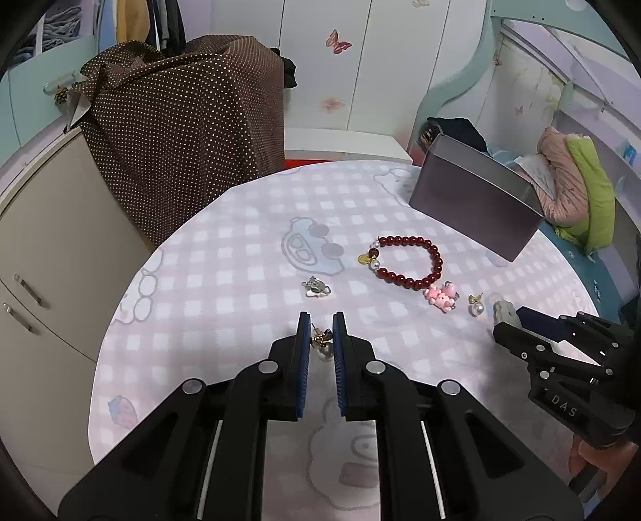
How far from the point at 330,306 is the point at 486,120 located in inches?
64.50

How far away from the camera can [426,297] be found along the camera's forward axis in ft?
0.585

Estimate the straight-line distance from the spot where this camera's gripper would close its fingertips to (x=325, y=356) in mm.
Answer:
30

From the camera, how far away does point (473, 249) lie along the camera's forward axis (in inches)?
8.72

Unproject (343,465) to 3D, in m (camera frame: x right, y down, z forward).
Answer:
(0.012, 0.115, 0.100)

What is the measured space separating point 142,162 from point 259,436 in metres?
0.712

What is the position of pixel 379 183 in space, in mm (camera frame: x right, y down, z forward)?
(69, -88, 277)

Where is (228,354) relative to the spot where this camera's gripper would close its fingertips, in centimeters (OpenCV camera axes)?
(-5.7, 2.5, 0.7)

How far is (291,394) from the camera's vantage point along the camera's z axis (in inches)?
2.57

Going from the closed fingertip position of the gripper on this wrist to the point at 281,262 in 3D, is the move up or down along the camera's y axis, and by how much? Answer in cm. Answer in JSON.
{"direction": "up", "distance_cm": 3.1}

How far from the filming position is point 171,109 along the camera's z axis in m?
0.402

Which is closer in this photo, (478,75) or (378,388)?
(378,388)

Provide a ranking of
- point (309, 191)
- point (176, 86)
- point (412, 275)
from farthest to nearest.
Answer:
point (176, 86) → point (309, 191) → point (412, 275)

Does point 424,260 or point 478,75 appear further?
point 478,75

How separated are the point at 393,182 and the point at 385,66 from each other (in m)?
1.106

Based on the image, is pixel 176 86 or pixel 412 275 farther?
pixel 176 86

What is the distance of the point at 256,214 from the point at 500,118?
5.557ft

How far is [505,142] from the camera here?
1.179 m

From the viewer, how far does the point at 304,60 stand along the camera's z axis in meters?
0.901

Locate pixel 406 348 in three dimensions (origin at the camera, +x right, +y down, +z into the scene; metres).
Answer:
(0.058, 0.061, 0.151)

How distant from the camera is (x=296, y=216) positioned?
0.226 m

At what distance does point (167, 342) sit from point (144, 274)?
0.069 m

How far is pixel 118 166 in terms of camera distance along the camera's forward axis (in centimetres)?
49.2

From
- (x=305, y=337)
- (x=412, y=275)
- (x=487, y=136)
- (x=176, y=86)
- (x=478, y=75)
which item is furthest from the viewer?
(x=487, y=136)

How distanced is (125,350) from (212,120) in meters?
0.474

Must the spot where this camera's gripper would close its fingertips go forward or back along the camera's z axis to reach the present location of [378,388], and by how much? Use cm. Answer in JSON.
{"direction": "back", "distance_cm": 6.3}

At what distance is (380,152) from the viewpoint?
1058mm
